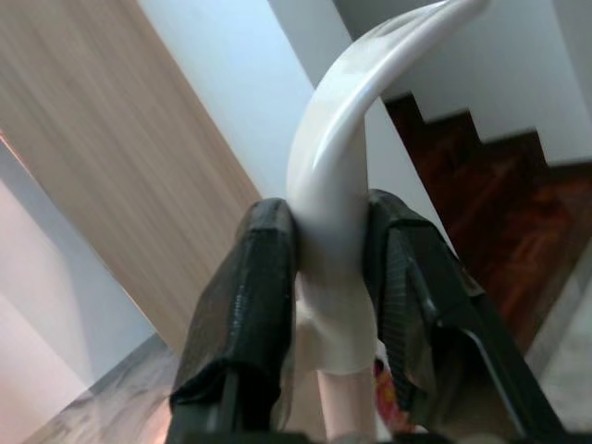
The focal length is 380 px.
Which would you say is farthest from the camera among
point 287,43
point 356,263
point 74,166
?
point 74,166

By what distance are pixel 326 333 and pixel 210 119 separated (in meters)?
1.053

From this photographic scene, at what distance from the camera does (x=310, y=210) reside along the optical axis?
0.083m

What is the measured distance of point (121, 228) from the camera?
92.2 centimetres

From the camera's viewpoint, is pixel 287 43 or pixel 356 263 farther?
pixel 287 43

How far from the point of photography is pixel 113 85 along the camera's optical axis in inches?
37.77

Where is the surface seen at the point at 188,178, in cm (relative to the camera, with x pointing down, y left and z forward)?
(-10.5, 29.5, 100.5)

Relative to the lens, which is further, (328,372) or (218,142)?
(218,142)

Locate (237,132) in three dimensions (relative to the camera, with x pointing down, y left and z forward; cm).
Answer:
(-23.4, 16.6, 102.6)

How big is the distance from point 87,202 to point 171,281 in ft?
0.930

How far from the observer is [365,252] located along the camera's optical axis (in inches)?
3.49

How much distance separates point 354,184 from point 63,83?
3.497ft

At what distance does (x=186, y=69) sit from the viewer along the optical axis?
1.038 m

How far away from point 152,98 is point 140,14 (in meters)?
0.237

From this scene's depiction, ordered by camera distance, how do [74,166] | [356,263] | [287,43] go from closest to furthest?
[356,263] → [287,43] → [74,166]

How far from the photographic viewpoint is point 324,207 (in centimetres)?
8.1

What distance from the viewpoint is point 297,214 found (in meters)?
0.085

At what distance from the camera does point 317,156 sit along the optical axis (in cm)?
7.6

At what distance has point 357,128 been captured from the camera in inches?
2.86

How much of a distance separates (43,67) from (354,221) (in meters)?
1.088

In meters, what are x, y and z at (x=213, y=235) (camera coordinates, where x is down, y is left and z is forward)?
(0.049, 0.233, 1.029)

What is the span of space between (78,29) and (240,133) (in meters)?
0.475

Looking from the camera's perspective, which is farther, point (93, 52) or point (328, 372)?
point (93, 52)
